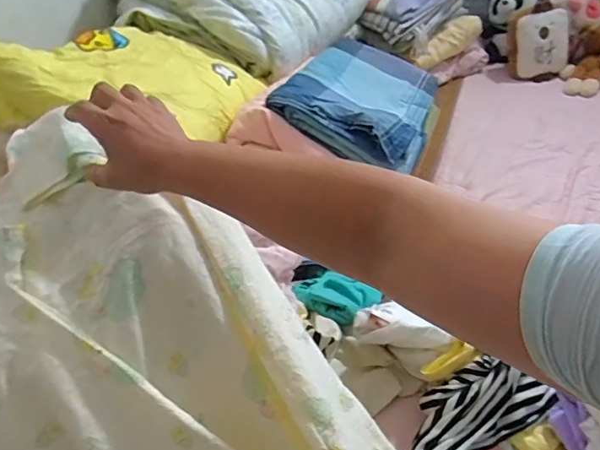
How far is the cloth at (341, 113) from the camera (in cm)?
97.2
